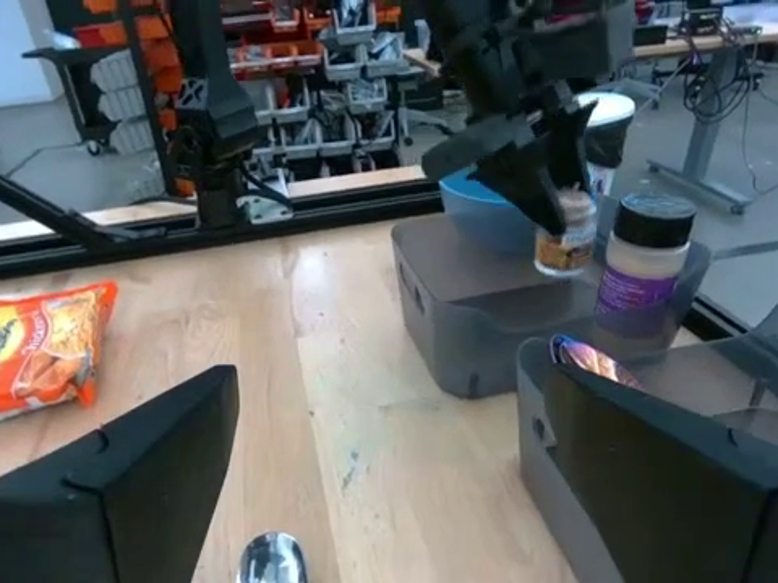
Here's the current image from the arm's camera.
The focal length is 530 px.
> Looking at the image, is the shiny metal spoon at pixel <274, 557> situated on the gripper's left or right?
Left.
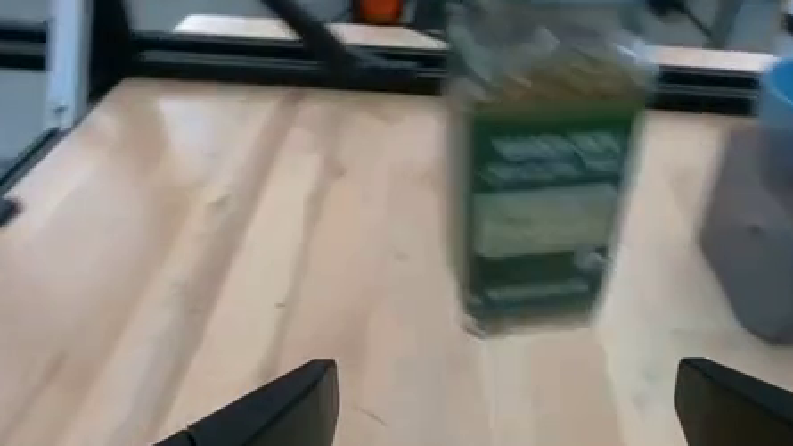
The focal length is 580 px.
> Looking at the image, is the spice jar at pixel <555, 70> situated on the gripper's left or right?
Right.
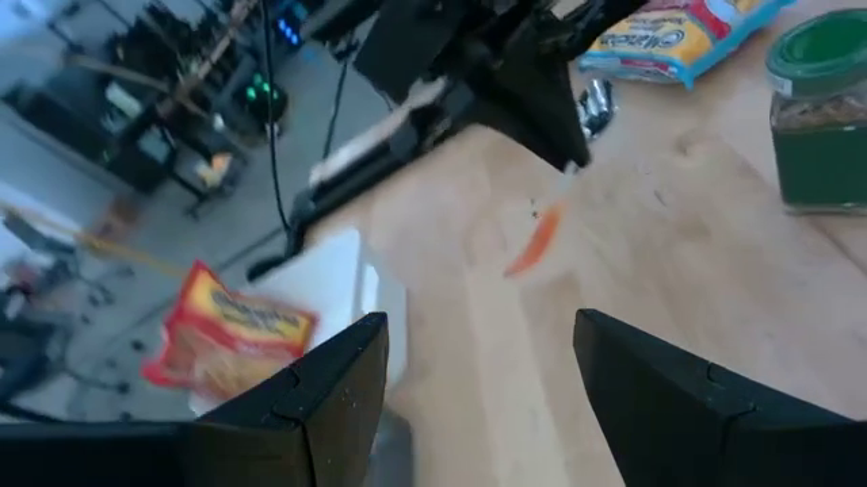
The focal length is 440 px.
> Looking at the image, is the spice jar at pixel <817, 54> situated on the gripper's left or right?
Right.
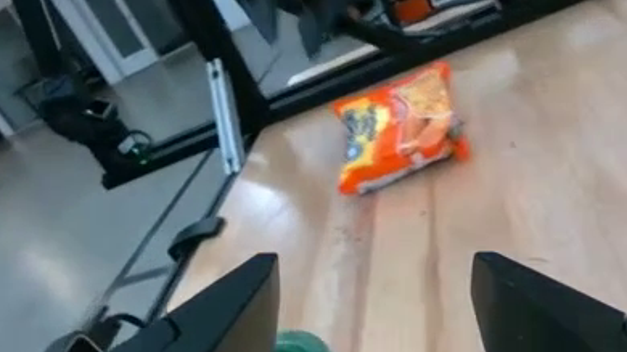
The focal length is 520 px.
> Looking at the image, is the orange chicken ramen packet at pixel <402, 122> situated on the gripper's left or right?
Right.
